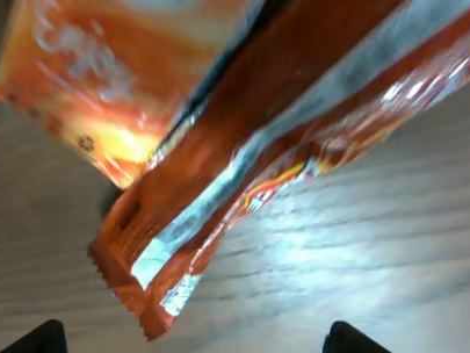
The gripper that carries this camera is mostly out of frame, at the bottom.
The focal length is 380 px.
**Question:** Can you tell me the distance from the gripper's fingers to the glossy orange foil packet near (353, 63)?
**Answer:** Estimated at 8.2cm.

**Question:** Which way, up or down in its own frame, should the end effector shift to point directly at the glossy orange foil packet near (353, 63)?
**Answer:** The gripper should go up.

